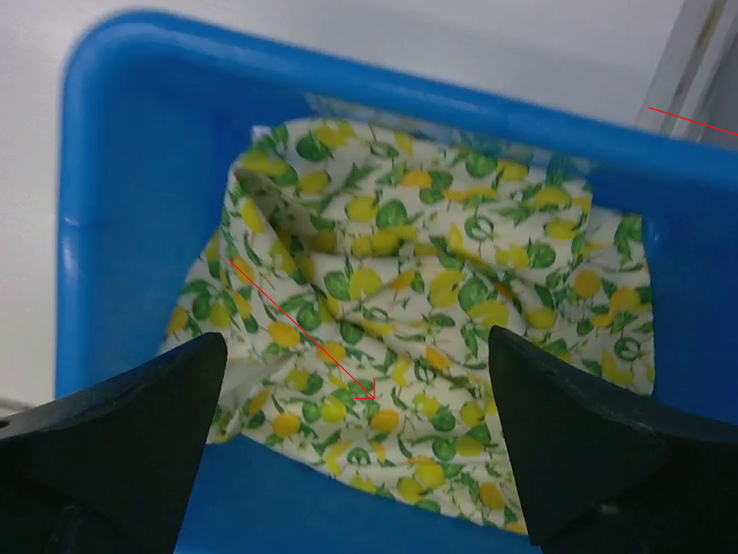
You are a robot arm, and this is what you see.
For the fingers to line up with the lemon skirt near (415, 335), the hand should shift 3.7 cm right.
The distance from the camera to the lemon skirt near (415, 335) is 32.1 cm.
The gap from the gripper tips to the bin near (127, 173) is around 16.2 cm.
